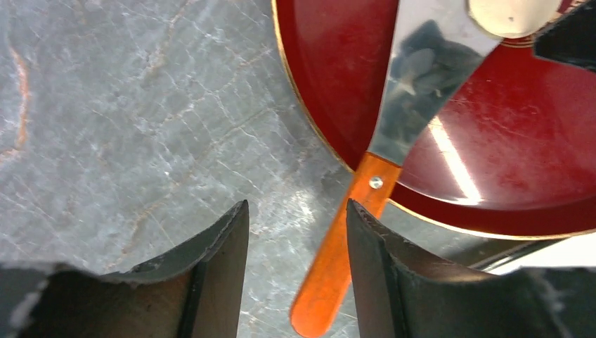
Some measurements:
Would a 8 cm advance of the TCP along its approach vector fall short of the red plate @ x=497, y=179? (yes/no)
no
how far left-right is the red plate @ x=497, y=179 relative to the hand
0.134 m to the right
